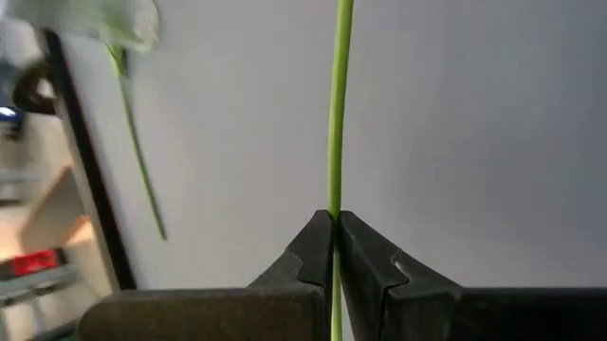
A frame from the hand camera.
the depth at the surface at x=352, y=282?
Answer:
About 8.2cm from the camera.
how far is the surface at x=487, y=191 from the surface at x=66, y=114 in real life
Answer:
Best guess: 46.8cm.
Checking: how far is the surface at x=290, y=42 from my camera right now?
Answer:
Roughly 21.5cm from the viewpoint.
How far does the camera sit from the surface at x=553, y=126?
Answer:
Roughly 14.2cm from the viewpoint.
